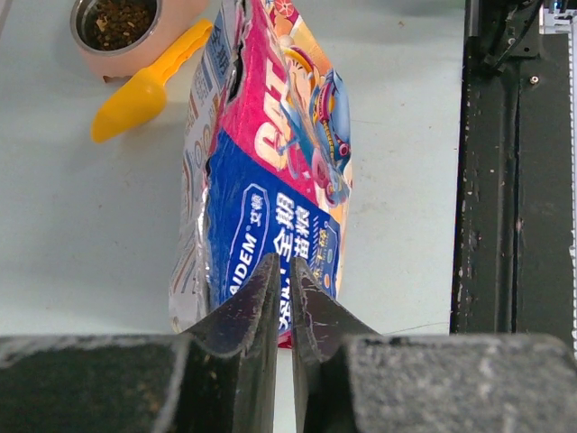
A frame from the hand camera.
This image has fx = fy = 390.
* **lens-to-spot at x=21, y=188 distance:** 54 cm.
* **the spot at x=412, y=152 camera range:** 48 cm.
* **distance from camera to the spot at x=32, y=128:** 56 cm.
* **the spot at x=478, y=152 depth value:** 47 cm.
* **depth of the spot at x=273, y=86:** 23 cm.
